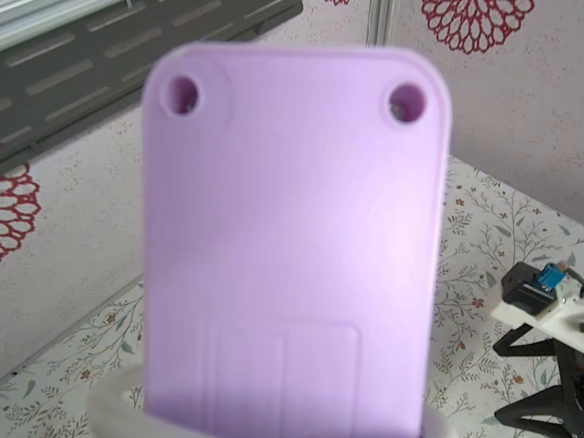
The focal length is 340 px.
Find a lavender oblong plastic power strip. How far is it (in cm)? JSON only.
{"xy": [295, 186], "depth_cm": 5.8}
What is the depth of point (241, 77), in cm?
5.6
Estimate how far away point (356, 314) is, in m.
0.06
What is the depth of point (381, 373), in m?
0.06
